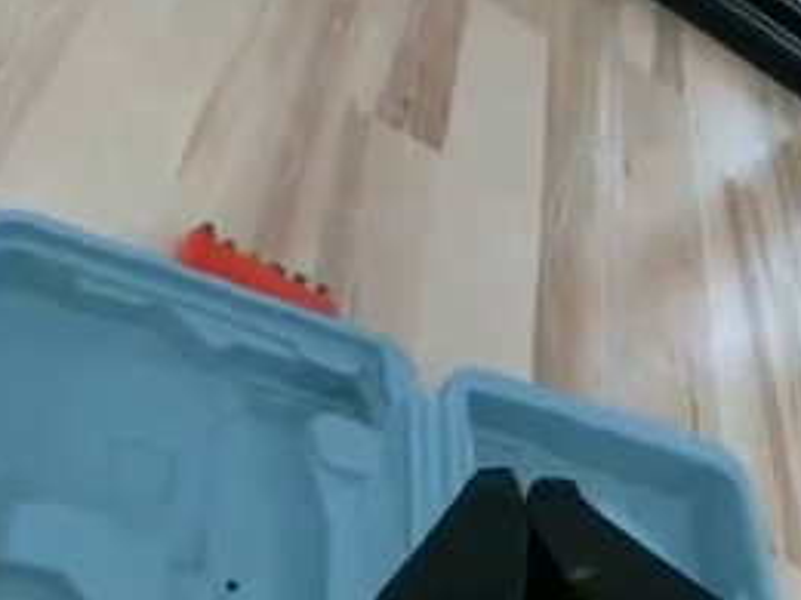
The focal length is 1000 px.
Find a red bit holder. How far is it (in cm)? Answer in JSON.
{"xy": [204, 250], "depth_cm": 28.2}
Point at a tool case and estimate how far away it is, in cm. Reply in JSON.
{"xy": [177, 463], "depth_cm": 24.5}
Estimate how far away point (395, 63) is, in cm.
39.4
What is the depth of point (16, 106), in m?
0.283
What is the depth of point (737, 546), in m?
0.326
